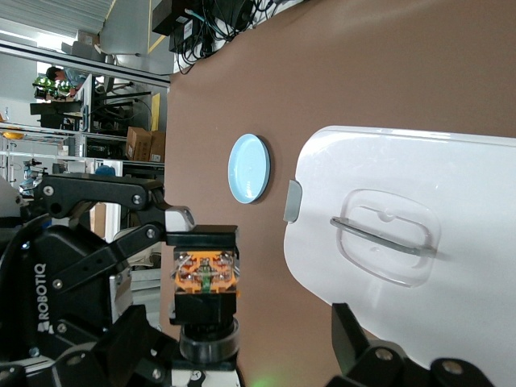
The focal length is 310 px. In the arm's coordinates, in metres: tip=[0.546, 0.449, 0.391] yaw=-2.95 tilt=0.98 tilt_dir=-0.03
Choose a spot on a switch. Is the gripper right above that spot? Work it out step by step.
Switch: at (205, 278)
Spot straight below the gripper: (448, 263)
Gap right in the picture ≈ -0.019 m
Gap up in the picture ≈ 0.015 m, ignoring height (the point only appears below the landing spot because of the viewpoint)
Picture right, in the arm's axes = (cos(yaw), sin(yaw)) = (cos(-2.95), sin(-2.95)) = (-0.982, -0.190)
Picture up, in the arm's axes = (-sin(yaw), cos(yaw)) = (0.190, -0.982)
Move = gap right · picture right + gap up · picture up = -0.019 · (-0.982, -0.190) + 0.015 · (0.190, -0.982) = (0.022, -0.011) m
Target = tip + move = (0.546, 0.449) + (0.022, -0.011) = (0.568, 0.438) m
Length of the move = √(0.022² + (-0.011)²) = 0.025 m
Lined up (within 0.02 m)? 0.025 ≥ 0.02, so no
